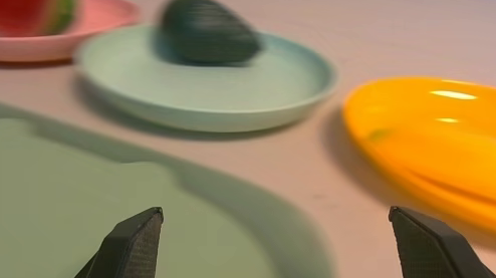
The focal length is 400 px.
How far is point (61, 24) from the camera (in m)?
0.331
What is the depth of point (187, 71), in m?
0.318
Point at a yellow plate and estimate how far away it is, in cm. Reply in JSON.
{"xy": [482, 152], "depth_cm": 20.7}
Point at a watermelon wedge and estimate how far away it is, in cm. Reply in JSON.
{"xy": [15, 1], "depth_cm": 31.3}
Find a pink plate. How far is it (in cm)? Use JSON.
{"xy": [55, 46], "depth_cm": 30.4}
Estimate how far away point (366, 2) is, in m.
0.564
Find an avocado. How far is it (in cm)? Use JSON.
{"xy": [203, 32], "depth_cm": 30.6}
